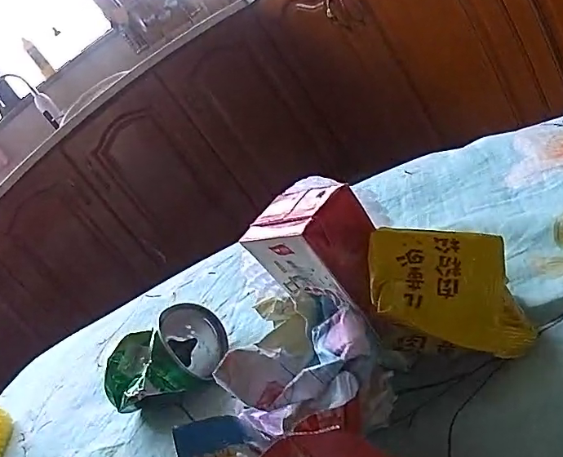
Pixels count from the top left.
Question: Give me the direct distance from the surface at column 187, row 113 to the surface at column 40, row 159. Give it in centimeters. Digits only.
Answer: 46.4

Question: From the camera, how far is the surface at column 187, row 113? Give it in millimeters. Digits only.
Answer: 1507

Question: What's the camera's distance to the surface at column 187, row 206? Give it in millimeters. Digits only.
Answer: 1552

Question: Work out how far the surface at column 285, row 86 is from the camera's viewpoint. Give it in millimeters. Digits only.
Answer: 1567

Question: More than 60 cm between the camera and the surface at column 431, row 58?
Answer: yes

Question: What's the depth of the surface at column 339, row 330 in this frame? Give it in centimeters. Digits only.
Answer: 17.0

